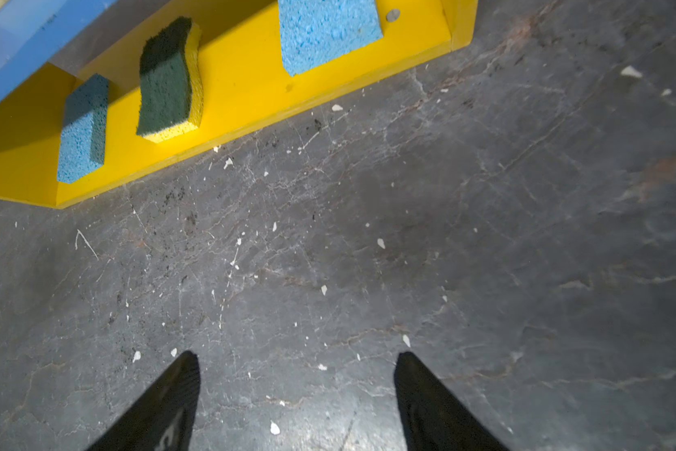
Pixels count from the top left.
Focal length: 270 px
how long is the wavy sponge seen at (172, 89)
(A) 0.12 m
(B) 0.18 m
A
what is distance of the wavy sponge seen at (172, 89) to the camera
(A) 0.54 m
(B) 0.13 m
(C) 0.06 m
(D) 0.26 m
D
